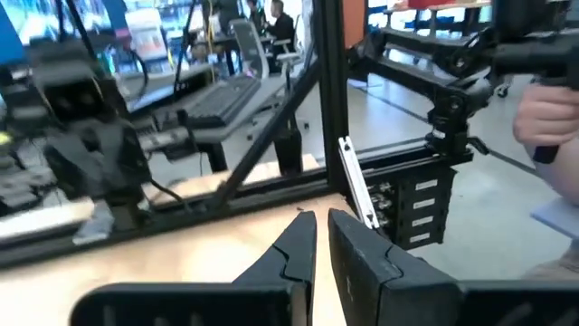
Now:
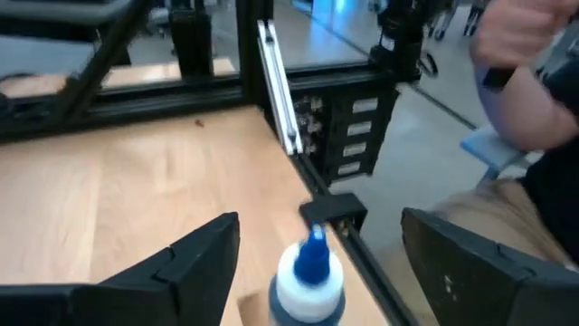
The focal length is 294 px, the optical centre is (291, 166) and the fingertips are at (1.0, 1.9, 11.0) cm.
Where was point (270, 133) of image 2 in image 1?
[352, 213]
